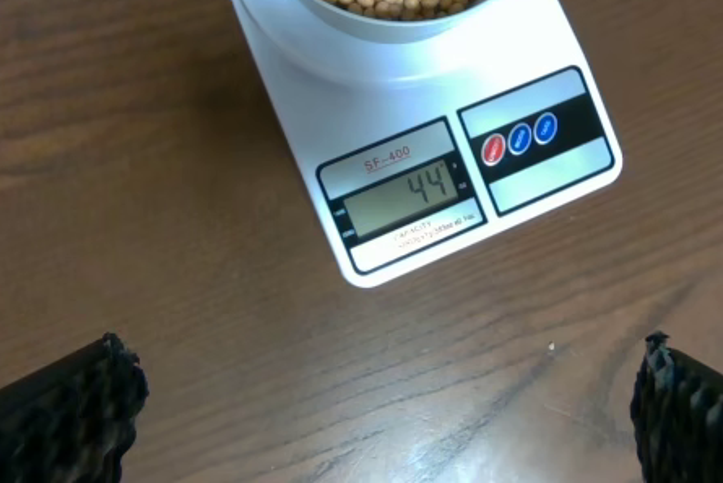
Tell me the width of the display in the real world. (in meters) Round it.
Around 0.02 metres

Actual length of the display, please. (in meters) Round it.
Around 0.05 metres

